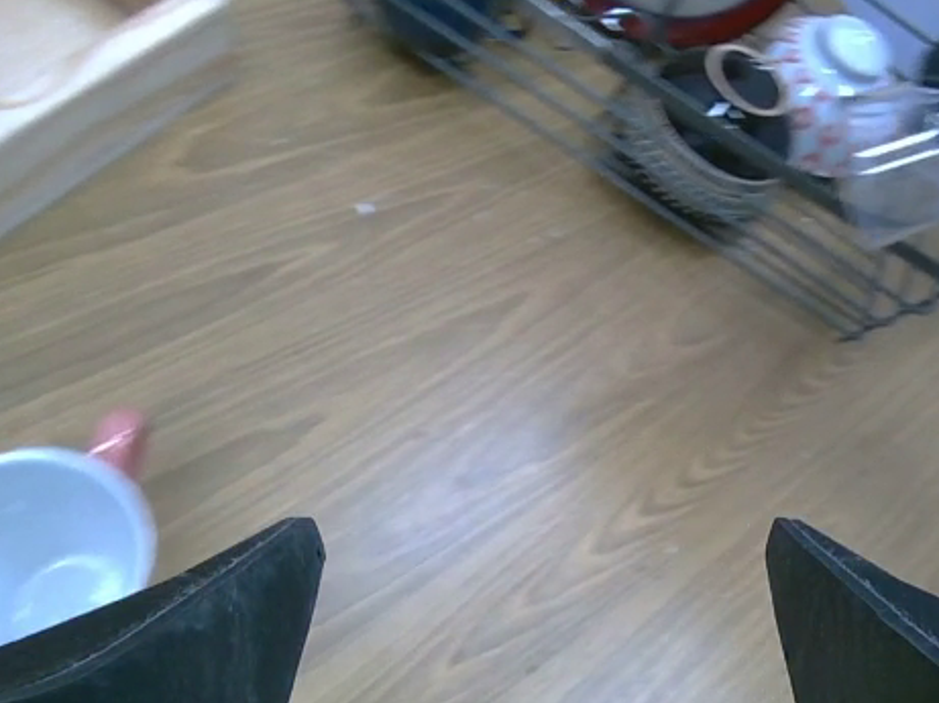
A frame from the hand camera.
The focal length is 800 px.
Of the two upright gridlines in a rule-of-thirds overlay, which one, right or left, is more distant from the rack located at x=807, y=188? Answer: left
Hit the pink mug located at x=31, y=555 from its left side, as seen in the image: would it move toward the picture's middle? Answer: yes
